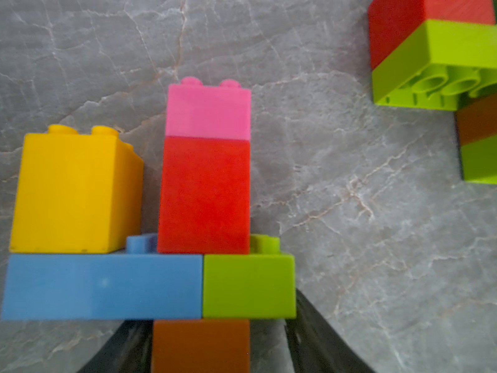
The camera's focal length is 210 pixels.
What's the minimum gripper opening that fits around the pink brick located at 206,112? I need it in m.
0.019 metres
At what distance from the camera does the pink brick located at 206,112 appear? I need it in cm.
7.9 centimetres
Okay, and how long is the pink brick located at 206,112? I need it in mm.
31 millimetres
